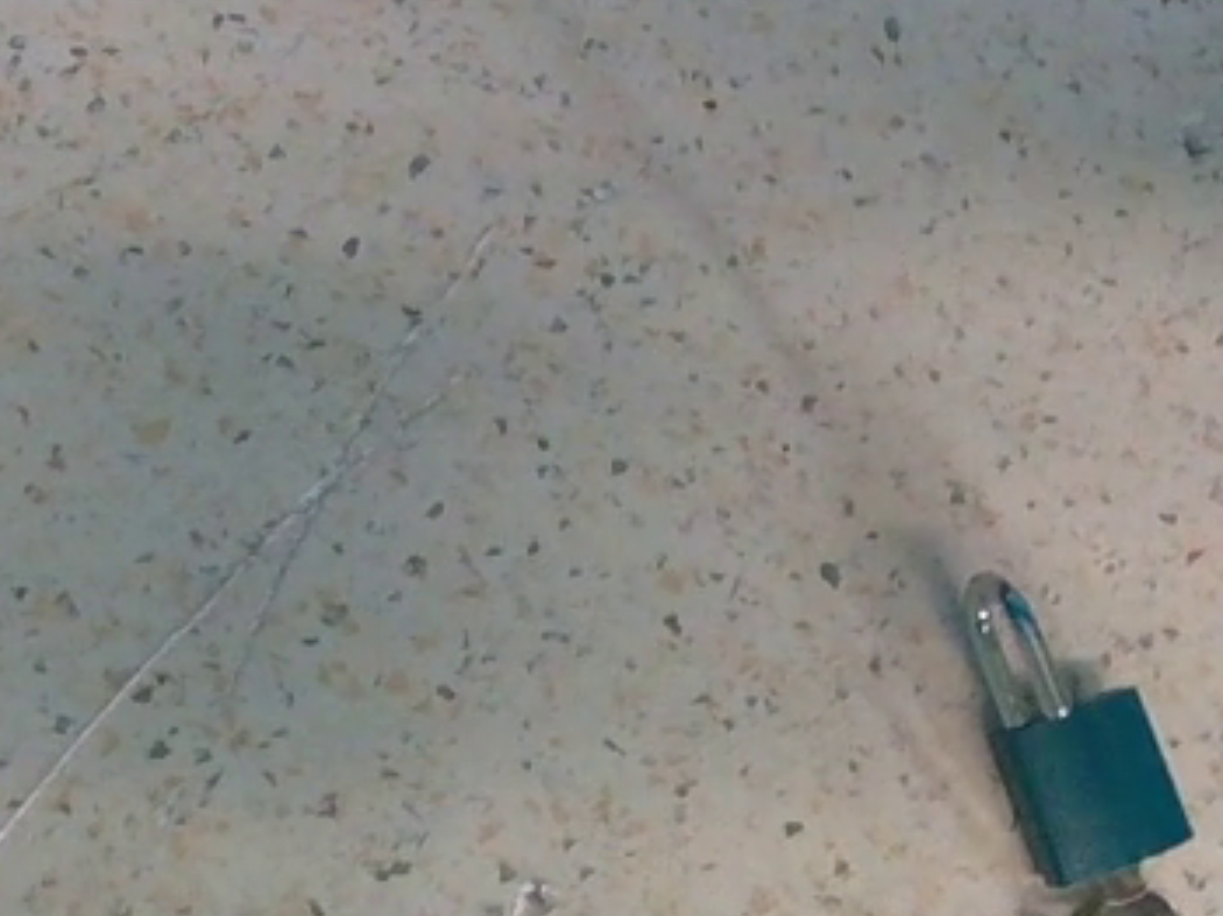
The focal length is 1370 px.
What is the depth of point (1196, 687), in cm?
22.8
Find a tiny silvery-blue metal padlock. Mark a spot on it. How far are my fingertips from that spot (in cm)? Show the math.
Where the fingertips would meet: at (643, 809), depth ≈ 9.3 cm
Tiny silvery-blue metal padlock: at (1081, 763), depth ≈ 20.9 cm
Ahead = object depth - fingertip depth = 20.9 - 9.3 = 11.6 cm
Right of the fingertips ≈ 6.9 cm
Down from the fingertips ≈ 3.6 cm
Straight-line distance = √(ahead² + right² + down²) = √(11.6² + 6.9² + 3.6²) = 14.0 cm
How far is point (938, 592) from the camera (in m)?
0.225
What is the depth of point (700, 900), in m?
0.202
